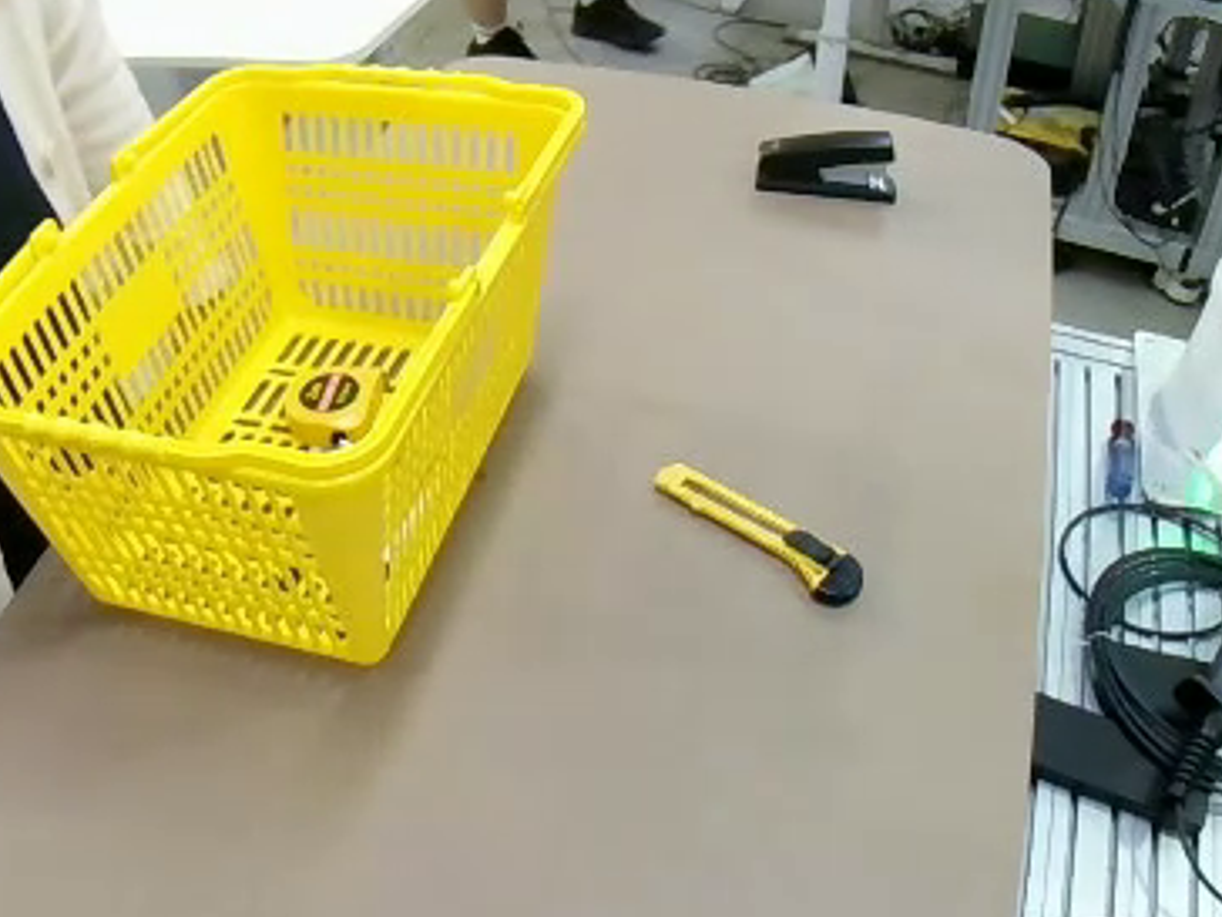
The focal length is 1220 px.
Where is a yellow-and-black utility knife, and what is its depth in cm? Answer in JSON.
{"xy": [824, 565], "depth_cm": 69.5}
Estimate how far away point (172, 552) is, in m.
0.58
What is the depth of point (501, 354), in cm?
69.8
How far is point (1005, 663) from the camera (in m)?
0.67
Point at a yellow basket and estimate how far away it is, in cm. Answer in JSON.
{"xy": [300, 223], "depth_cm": 78.0}
